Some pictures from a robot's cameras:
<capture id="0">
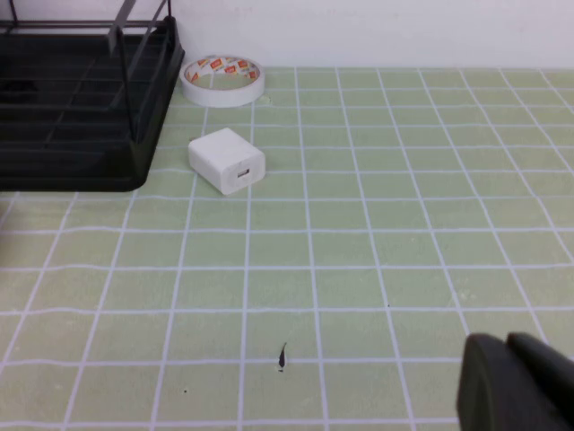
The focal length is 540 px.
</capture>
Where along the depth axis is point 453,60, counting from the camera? 66.4 cm
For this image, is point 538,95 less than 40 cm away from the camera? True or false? false
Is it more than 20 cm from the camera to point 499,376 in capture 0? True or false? false
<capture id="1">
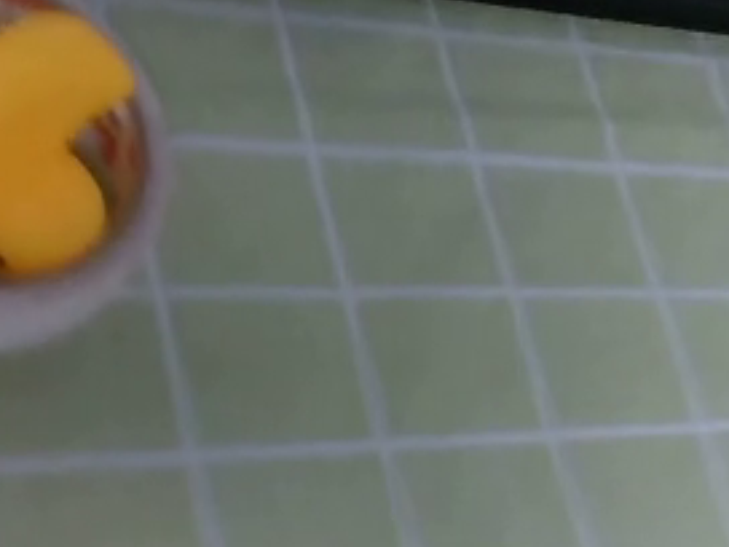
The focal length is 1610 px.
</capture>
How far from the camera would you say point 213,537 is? 34.7 cm
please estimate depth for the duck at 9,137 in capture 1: 33.7 cm
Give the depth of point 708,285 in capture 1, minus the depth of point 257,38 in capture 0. -19.7 cm
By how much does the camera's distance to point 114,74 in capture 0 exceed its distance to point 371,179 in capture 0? 11.8 cm
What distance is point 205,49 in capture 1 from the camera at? 41.6 cm
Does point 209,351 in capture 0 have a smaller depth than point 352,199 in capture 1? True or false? true
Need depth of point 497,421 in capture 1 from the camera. 39.4 cm
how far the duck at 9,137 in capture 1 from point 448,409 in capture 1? 12.1 cm
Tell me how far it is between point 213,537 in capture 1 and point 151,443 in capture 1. 2.5 cm
